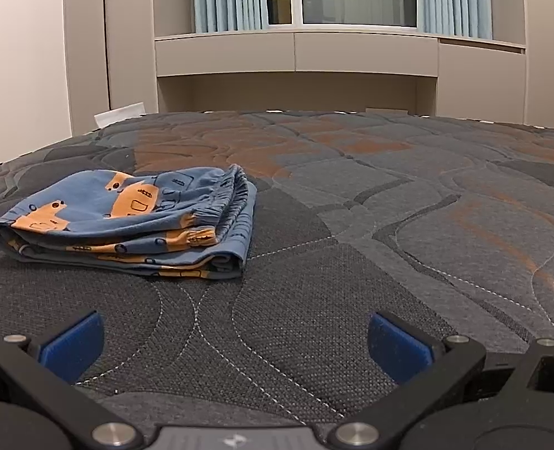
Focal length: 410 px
- So how far away from us is pixel (515, 349) in this picture (centimeters)? No need to be exact.
- approximately 22 cm
- Please compare pixel (205, 405) and pixel (427, 386) and say which is nearer to the camera.
- pixel (427, 386)
- Tell me the distance from the viewpoint to pixel (138, 155). Use centimeters. No need to be exact.
- approximately 72 cm
- Is it pixel (385, 44) or pixel (257, 100) that's closer to the camera?
- pixel (385, 44)
- Need depth of pixel (93, 211) from the camera. Use centimeters. No need to be exact.
- approximately 37 cm
- Not the pixel distance, the real one: how far is pixel (515, 349) from pixel (427, 386) (centimeters)? No need to be exact.
- approximately 20 cm
